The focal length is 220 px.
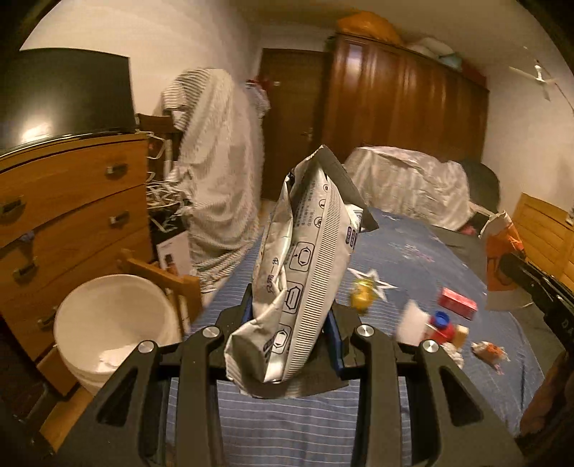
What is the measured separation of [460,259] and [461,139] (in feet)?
5.71

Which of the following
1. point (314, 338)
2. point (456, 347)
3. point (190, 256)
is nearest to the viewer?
point (314, 338)

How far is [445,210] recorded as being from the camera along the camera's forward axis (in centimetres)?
143.4

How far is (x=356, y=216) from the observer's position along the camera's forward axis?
11.2 cm

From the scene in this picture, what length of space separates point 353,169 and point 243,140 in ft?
2.83

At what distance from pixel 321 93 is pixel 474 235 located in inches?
85.61

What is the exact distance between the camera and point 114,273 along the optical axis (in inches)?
25.35

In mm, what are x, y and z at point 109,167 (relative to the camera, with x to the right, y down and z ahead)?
(-591, -237, 523)

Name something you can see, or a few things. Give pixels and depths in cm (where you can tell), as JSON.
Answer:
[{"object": "yellow wrapper", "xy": [362, 295], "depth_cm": 43.2}, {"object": "white bucket", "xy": [108, 323], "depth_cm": 32.6}, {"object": "small wooden chair", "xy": [169, 284], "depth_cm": 41.0}, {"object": "dark screen", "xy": [61, 97]}, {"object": "wardrobe", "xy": [402, 108], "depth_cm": 167.7}, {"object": "silver snack bag", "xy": [305, 259], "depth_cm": 9.6}]

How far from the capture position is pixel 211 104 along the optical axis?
3.690ft

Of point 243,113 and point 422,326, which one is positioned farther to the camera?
point 243,113

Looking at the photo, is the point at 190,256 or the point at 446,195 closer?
the point at 190,256

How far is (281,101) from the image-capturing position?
2290 mm

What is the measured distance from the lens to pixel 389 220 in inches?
45.34

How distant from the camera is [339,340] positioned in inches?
3.12

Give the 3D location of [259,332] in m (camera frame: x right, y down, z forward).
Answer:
(-0.012, 0.038, 0.083)

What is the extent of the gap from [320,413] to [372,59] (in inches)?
98.98

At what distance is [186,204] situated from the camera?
1044mm
